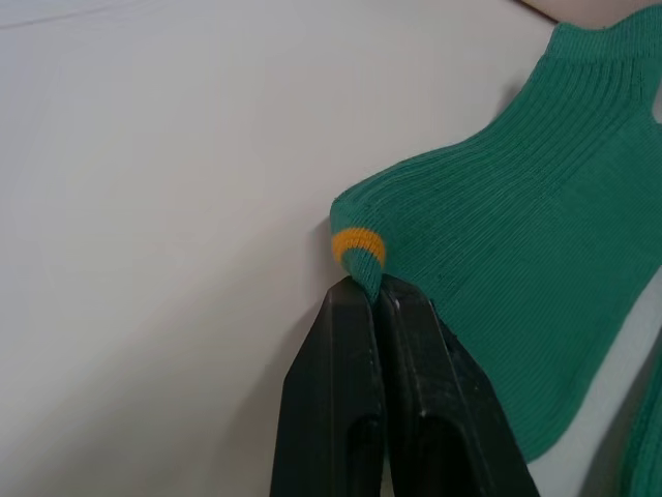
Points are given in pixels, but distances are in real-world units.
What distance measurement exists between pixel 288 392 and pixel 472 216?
0.258 ft

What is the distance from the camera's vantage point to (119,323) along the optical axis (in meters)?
0.10

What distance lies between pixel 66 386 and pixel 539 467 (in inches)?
4.32

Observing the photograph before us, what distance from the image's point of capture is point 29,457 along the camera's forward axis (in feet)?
0.27

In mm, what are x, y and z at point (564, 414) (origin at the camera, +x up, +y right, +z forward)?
(-43, 60, 106)

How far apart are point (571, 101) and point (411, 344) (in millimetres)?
126

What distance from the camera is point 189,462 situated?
8.7 centimetres

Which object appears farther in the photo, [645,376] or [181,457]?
[645,376]

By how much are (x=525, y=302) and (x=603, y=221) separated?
0.150ft

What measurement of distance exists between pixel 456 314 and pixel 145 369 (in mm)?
77

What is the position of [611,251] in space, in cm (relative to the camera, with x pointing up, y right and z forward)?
(-0.1, 8.9, 13.1)

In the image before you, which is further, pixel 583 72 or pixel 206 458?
pixel 583 72

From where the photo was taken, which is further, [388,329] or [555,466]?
[555,466]

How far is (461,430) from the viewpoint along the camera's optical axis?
0.06 metres

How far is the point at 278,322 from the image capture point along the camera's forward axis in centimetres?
10.3

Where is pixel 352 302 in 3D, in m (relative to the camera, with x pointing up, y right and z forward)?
(-0.010, 0.004, 0.074)

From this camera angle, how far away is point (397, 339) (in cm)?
6.7

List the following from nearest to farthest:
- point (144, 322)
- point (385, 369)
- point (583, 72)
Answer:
1. point (385, 369)
2. point (144, 322)
3. point (583, 72)

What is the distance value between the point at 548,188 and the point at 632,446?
2.96 inches

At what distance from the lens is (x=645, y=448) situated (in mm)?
107

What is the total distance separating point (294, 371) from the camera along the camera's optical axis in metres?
0.06

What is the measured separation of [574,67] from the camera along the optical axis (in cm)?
15.0

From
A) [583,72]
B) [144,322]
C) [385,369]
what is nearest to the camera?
[385,369]
